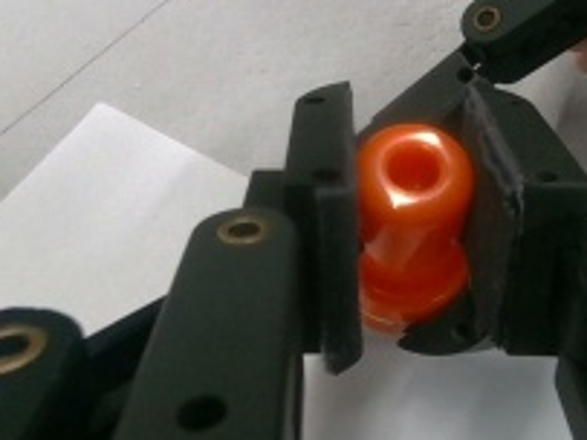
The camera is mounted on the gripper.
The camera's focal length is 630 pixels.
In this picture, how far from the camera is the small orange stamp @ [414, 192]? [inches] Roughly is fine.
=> 3in
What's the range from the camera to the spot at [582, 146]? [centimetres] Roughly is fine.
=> 17cm
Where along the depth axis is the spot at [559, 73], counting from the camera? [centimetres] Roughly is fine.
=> 18cm
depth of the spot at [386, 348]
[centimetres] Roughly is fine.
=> 13cm
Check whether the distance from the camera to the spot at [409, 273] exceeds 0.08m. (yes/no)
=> yes
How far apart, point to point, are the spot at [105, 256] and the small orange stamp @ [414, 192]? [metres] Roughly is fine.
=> 0.07m
